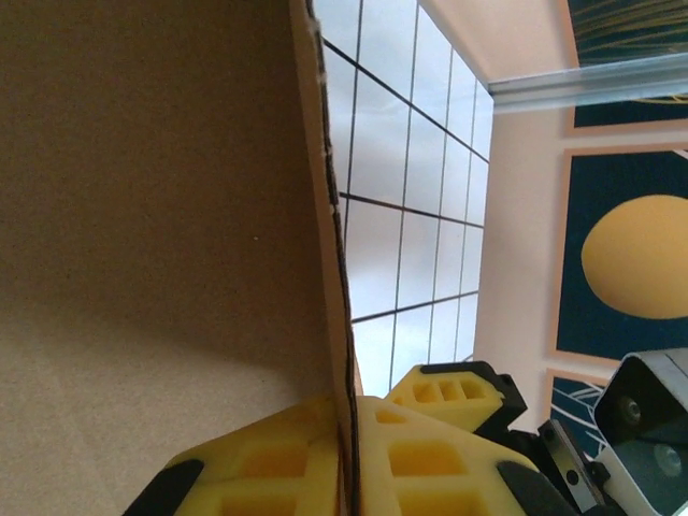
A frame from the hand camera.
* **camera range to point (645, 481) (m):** 0.148
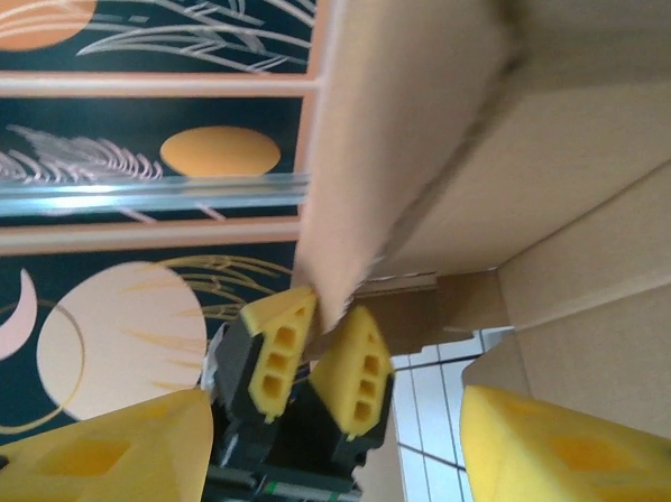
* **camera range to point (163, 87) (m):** 0.517
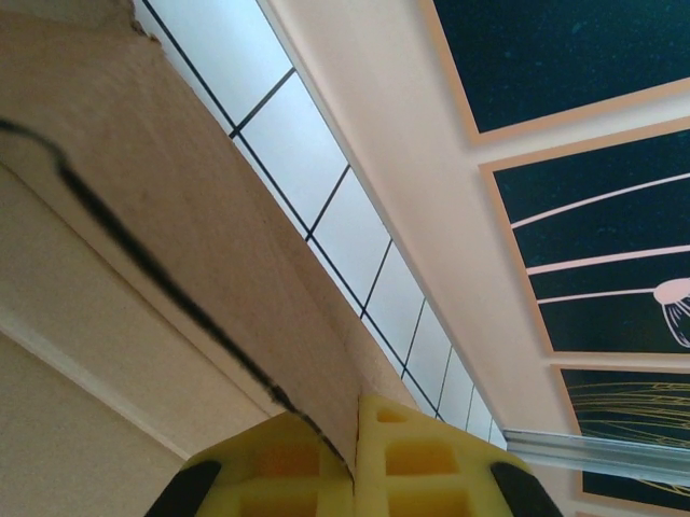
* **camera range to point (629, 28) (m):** 0.294
